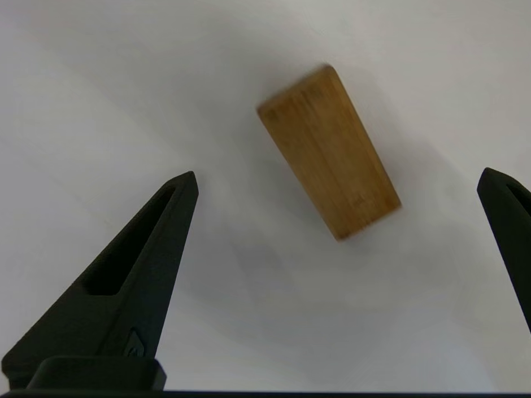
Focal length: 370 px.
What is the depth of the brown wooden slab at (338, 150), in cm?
14.9
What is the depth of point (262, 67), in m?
0.154
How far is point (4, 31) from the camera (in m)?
0.134
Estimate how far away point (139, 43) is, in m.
0.143
